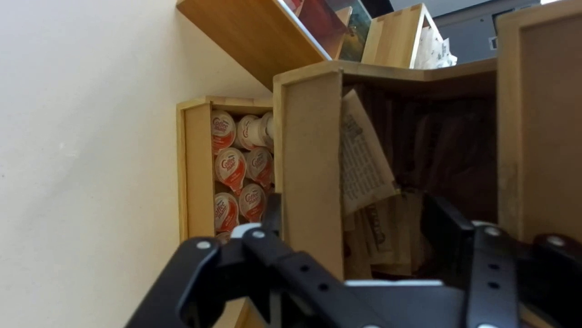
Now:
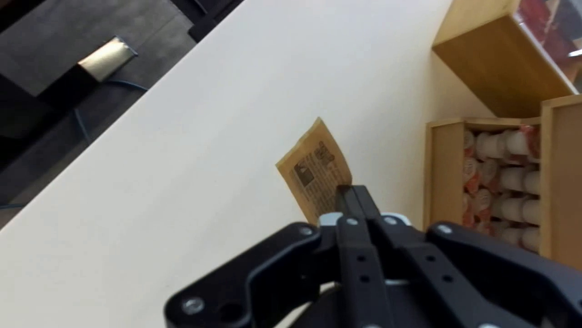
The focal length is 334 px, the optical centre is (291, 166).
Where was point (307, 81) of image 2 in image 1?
out of view
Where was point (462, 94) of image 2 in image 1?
[228, 68]
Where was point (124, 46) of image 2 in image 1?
out of view
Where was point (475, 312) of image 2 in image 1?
on the gripper
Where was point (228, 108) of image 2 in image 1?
out of view
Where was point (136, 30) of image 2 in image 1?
out of view
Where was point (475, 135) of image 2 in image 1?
[236, 120]
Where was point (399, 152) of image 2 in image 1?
[132, 147]
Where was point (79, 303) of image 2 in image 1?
out of view
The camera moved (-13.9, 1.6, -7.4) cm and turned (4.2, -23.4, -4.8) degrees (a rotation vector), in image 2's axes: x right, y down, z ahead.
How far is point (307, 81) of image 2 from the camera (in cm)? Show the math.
Same point in image 1: out of view, so can't triangulate
Estimated depth ~ 34.5 cm
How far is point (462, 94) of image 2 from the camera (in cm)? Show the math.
Same point in image 1: (228, 68)
Lens distortion: small
With the camera's turn undone = (228, 68) rotated by (-4.2, 23.4, 4.8) degrees = (374, 94)
Shift in x = 374 - 462 = -88 px
Pixels from centre = 374 - 291 = 83 px
Depth = (focal length * move right - pixels from centre * move ahead) / shift = (334 * (-13.9) - 83 * (-7.4)) / (-88) = (-4642.6 - (-614.2)) / (-88) = -4028.4 / (-88) = 45.8 cm
